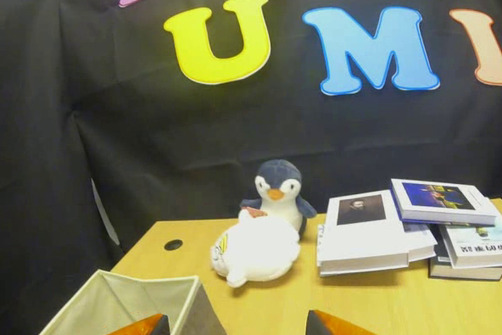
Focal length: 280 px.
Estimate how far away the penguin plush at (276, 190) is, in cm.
66.0
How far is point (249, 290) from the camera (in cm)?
54.6
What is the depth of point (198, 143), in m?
0.856
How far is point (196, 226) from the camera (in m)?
0.856
